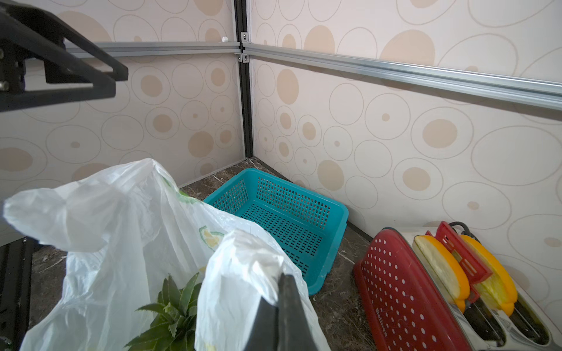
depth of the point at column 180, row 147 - 737 mm
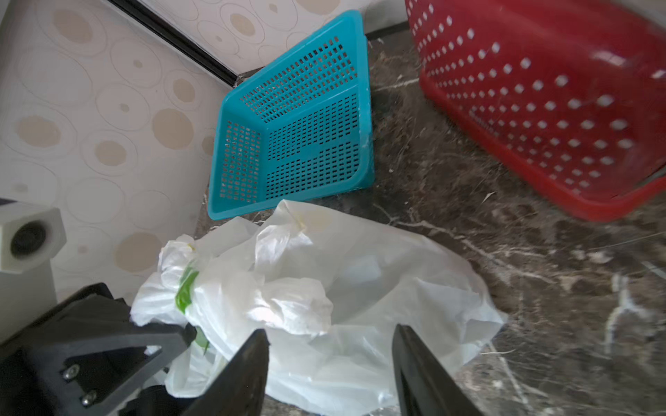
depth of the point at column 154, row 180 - 649 mm
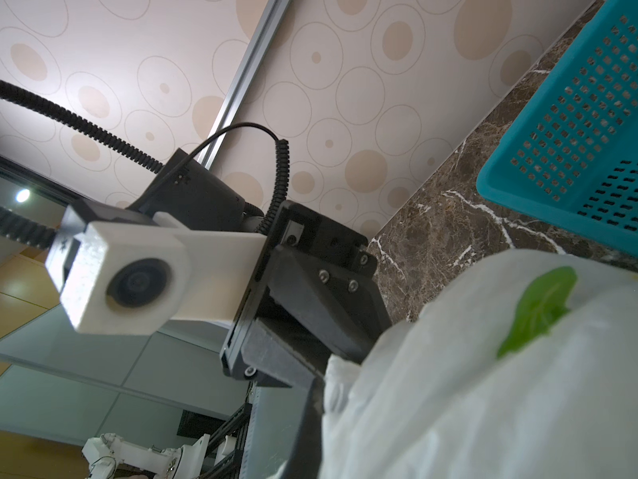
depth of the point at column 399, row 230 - 586 mm
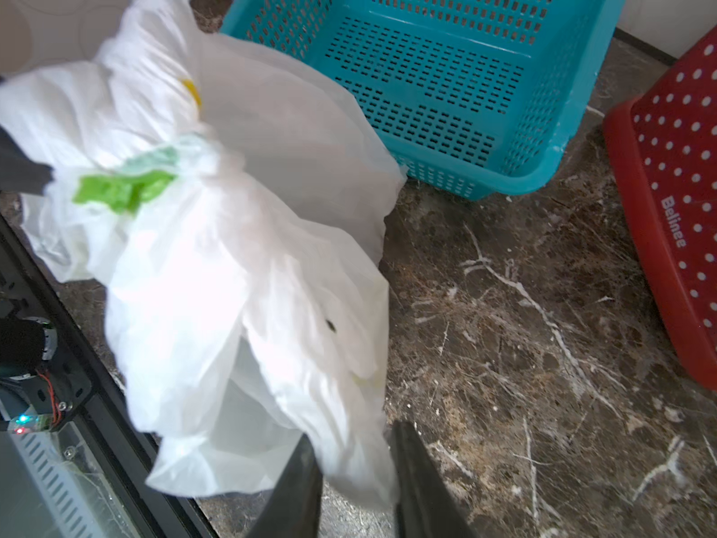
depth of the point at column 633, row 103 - 307 mm
